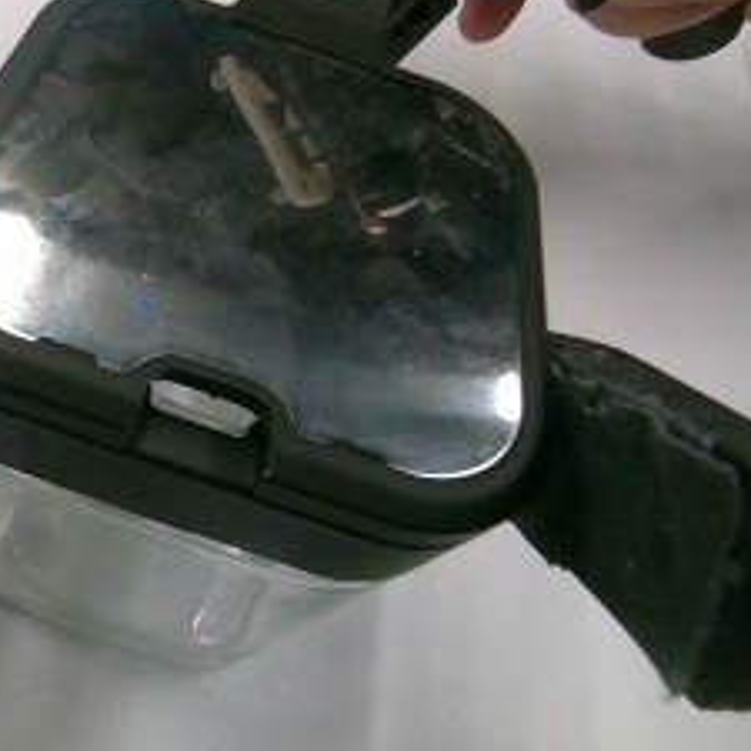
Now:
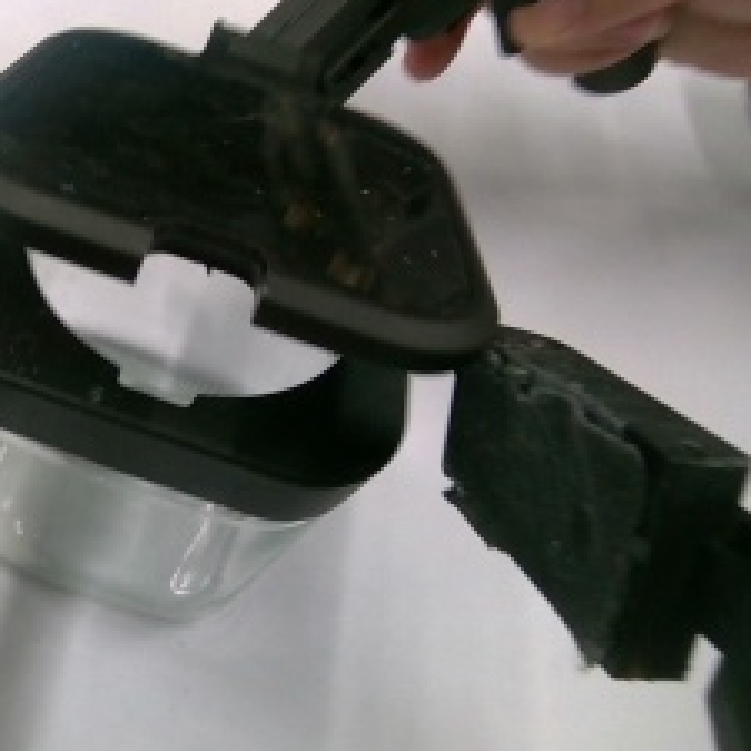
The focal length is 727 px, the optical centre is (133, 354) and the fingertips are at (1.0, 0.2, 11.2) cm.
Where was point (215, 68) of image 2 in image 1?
[255, 23]
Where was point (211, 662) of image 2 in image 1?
[243, 715]
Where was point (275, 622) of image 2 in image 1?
[313, 667]
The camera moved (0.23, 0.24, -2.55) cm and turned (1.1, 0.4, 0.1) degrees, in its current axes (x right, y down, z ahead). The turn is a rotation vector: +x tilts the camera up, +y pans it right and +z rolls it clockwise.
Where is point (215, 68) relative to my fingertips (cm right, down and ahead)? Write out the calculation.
Same point in image 1: (255, 23)
Lens distortion: small
With the camera's turn undone = (255, 23) rotated by (-1.1, -0.4, -0.1) degrees = (248, 40)
Shift in x = 248 - 215 = 33 px
Pixels from centre = 248 - 133 = 115 px
Depth = (focal length * move right - pixels from centre * move ahead) / shift = (727 * 0.23 - 115 * (-2.55)) / 33 = (167.21 - (-293.25)) / 33 = 460.46 / 33 = 14.0 cm
Right of the camera = (x - centre x) * depth / focal length = (215 - 133) * 14.0 / 727 = 1.6 cm
Down from the camera = (y - centre y) * depth / focal length = (68 - 354) * 14.0 / 727 = -5.5 cm
Offset = (right, down, depth) - fingertips = (1.6, -5.5, 14.0) - (1.0, 0.2, 11.2) = (0.6, -5.7, 2.8) cm
Would closing now pinch that exact spot? no
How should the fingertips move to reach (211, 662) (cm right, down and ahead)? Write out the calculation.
Same point in image 1: (243, 715)
Lens distortion: small
With the camera's turn undone = (243, 715) rotated by (-1.1, -0.4, -0.1) degrees = (240, 732)
Shift in y = 732 - 662 = 70 px
Pixels from centre = 732 - 354 = 378 px
Depth = (focal length * move down - pixels from centre * move ahead) / shift = (727 * 0.24 - 378 * (-2.55)) / 70 = (174.48 - (-963.9)) / 70 = 1138.38 / 70 = 16.3 cm
Right of the camera = (x - centre x) * depth / focal length = (211 - 133) * 16.3 / 727 = 1.7 cm
Down from the camera = (y - centre y) * depth / focal length = (662 - 354) * 16.3 / 727 = 6.9 cm
Offset = (right, down, depth) - fingertips = (1.7, 6.9, 16.3) - (1.0, 0.2, 11.2) = (0.7, 6.7, 5.1) cm
Would closing now pinch that exact spot? no
